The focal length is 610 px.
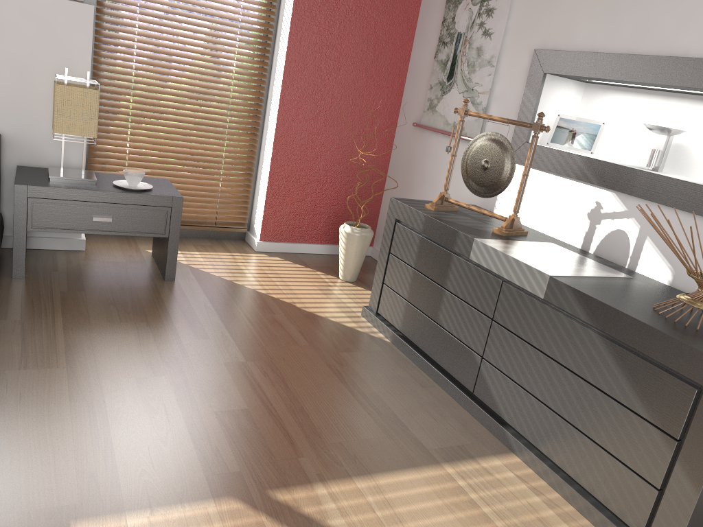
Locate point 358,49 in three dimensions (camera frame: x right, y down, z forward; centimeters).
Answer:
(4, -126, 358)

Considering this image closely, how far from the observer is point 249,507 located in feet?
5.14

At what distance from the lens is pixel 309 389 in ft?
7.24

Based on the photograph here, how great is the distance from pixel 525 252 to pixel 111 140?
238 cm

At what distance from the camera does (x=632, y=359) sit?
1.67 meters

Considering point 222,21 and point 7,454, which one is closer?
point 7,454

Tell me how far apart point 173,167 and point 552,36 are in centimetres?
214

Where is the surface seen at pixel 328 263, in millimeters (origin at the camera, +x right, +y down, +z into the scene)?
(-142, -2, 3749)

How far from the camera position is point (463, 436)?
2.09 meters

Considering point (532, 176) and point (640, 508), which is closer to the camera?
point (640, 508)

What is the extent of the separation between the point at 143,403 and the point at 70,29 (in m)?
1.89

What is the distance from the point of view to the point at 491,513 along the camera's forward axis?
1.72 metres

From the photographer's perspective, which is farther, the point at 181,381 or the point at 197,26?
the point at 197,26

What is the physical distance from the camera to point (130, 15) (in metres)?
3.18

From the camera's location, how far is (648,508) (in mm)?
1620

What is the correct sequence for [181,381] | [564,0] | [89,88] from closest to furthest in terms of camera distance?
1. [181,381]
2. [564,0]
3. [89,88]

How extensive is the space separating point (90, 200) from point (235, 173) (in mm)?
1130

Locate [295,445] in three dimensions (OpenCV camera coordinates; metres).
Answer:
(-0.17, 0.56, 1.86)

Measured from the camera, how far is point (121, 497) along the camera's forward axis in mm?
1519

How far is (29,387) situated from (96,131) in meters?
1.31

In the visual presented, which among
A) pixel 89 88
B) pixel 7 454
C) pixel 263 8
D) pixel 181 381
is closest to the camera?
pixel 7 454

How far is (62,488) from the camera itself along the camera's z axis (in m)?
1.51

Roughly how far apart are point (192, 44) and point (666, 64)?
2.36 m
